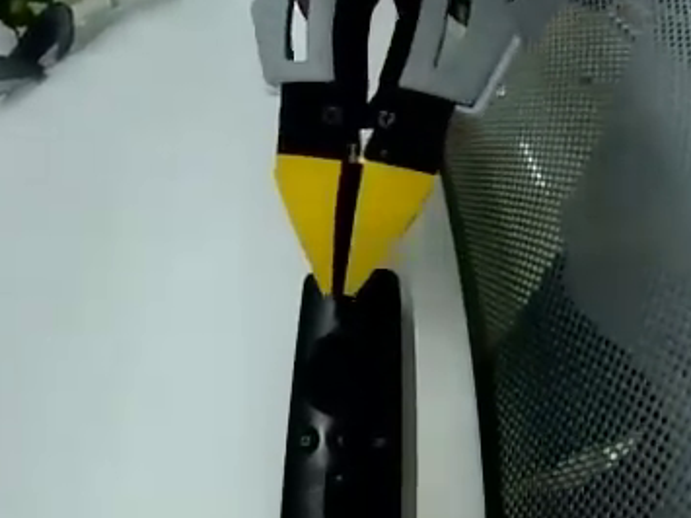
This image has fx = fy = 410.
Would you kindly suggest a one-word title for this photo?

Gripper

How far is the white table at (51, 415) from where the picture was taken in m? Use a full sentence.

From where the picture was taken, the white table at (51, 415) is about 0.143 metres away.

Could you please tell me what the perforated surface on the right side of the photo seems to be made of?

It seems to be made of metal mesh.

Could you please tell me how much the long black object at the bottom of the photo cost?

Sorry, I can't tell its price.

